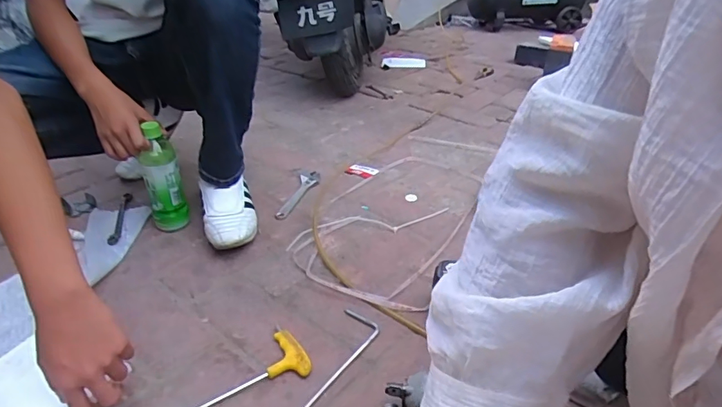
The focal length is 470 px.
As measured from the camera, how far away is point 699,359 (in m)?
0.220

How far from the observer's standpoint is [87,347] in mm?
508

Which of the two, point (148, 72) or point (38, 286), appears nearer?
point (38, 286)

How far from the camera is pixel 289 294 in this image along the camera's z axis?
76.6 cm

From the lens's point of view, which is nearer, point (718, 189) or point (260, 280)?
point (718, 189)

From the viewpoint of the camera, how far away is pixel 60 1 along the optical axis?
850mm

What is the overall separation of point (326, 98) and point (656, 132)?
1.507 meters

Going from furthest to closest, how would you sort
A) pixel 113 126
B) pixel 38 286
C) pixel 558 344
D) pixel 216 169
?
pixel 216 169, pixel 113 126, pixel 38 286, pixel 558 344

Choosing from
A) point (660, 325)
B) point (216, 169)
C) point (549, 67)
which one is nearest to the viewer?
point (660, 325)

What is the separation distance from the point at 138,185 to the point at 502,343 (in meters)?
1.002

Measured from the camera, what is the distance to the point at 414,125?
142.9cm

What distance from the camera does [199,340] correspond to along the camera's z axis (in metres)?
0.678

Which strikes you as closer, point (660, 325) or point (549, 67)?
point (660, 325)

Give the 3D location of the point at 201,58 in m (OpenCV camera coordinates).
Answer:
(-0.255, -0.231, 0.747)

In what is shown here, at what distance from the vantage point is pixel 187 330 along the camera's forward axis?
0.692 m

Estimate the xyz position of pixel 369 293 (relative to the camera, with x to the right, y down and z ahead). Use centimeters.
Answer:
(1.4, 14.5, 75.8)

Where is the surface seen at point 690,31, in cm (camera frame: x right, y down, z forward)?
(12.5, -6.5, 17.7)

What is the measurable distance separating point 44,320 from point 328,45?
112.2cm

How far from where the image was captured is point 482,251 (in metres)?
0.295

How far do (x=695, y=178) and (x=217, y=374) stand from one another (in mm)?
601

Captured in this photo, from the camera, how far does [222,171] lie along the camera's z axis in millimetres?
895

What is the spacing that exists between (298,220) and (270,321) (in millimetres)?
280

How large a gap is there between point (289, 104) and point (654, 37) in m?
1.435
